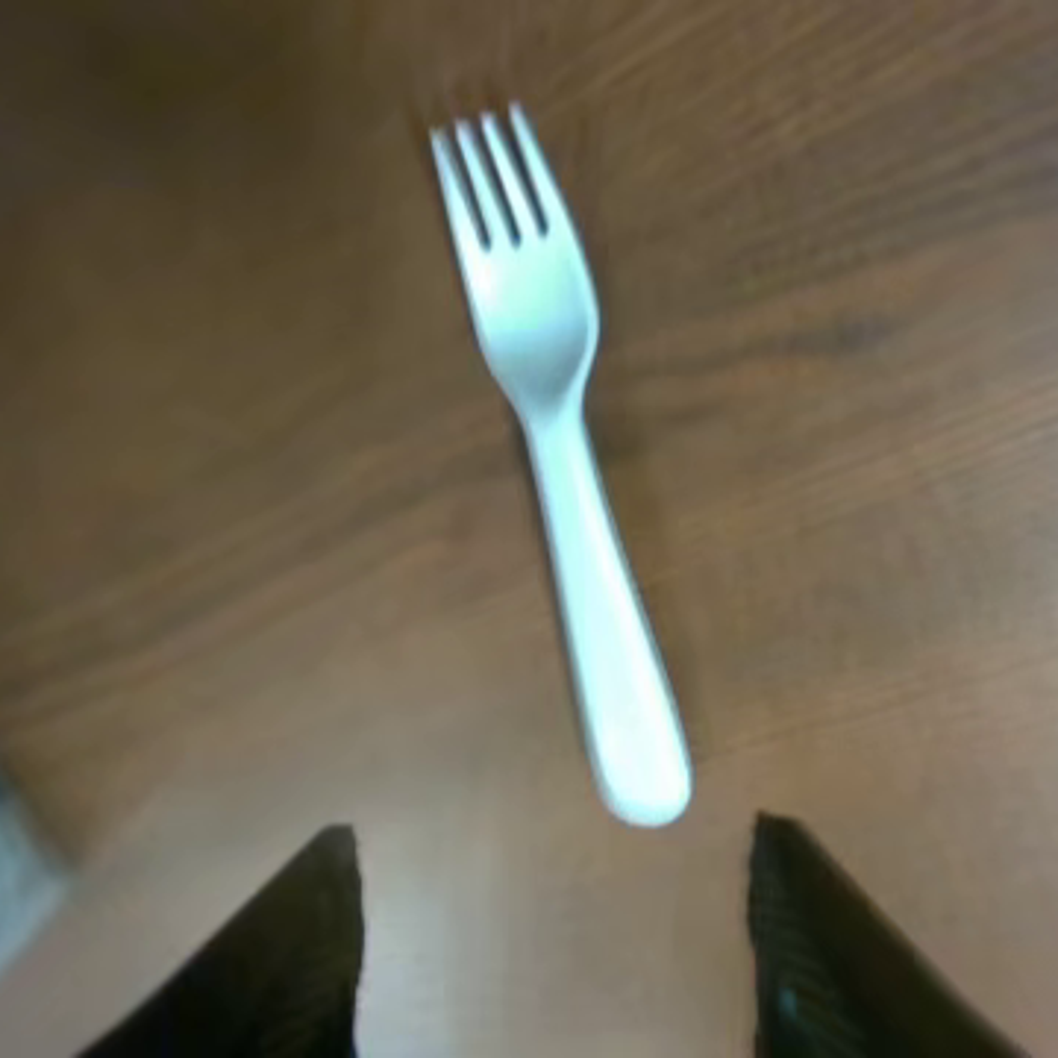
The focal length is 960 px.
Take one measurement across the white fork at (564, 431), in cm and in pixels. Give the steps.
Real span: about 16.9 cm
Edge pixels: (486, 116), (663, 824)
Span in pixels = sqrt((663 - 486)^2 + (824 - 116)^2) = 730 px
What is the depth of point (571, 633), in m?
0.227
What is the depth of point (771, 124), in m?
0.180
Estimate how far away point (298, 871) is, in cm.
8.1
